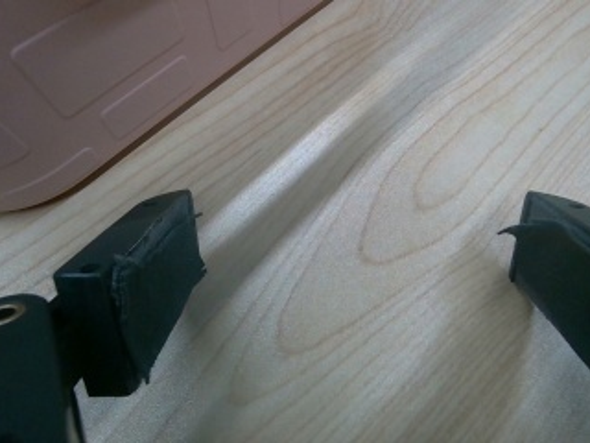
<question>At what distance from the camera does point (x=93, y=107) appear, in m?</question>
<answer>0.101 metres</answer>
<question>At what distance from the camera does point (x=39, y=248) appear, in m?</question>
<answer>0.110 metres</answer>
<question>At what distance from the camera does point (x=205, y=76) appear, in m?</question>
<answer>0.122 metres</answer>
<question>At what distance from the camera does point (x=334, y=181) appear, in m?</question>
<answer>0.113 metres</answer>
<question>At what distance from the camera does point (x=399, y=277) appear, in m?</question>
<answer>0.101 metres</answer>
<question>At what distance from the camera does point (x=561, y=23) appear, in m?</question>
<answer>0.135 metres</answer>
